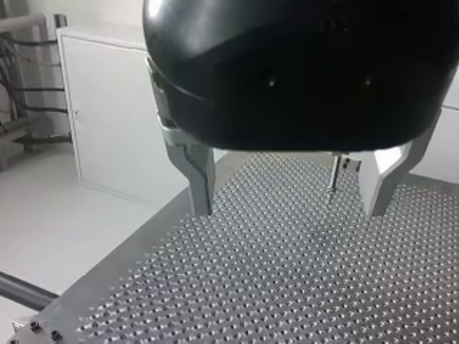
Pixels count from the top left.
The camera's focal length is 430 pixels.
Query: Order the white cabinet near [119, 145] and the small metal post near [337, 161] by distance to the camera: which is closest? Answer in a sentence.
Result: Between the white cabinet near [119, 145] and the small metal post near [337, 161], the lens is nearest to the small metal post.
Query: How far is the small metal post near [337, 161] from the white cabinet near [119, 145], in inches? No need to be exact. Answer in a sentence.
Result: The 3D distance between the small metal post near [337, 161] and the white cabinet near [119, 145] comes to 51 in.
